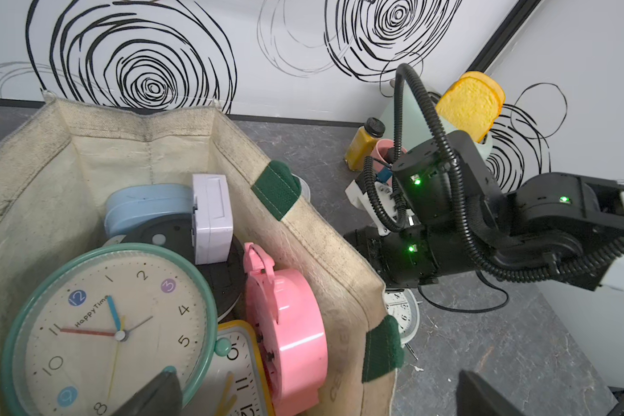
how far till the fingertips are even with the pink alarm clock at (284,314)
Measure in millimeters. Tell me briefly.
Around 101 millimeters forward.
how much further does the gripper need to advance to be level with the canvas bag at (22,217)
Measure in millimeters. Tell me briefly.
Still 108 millimeters.
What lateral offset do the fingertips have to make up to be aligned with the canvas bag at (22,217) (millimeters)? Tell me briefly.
190 millimeters left, approximately.
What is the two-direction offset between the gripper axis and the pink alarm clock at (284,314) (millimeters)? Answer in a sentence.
Move 25 millimeters left and 73 millimeters down.
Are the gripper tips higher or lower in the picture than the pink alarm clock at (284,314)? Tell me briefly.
The gripper tips are lower in the picture.
